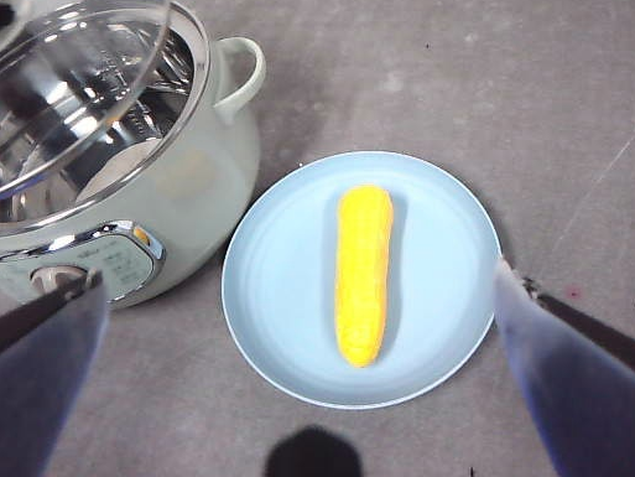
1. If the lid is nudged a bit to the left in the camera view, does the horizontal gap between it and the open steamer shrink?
No
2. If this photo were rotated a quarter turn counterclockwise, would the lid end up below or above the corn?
Below
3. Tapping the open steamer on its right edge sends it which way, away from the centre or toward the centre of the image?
Away from the centre
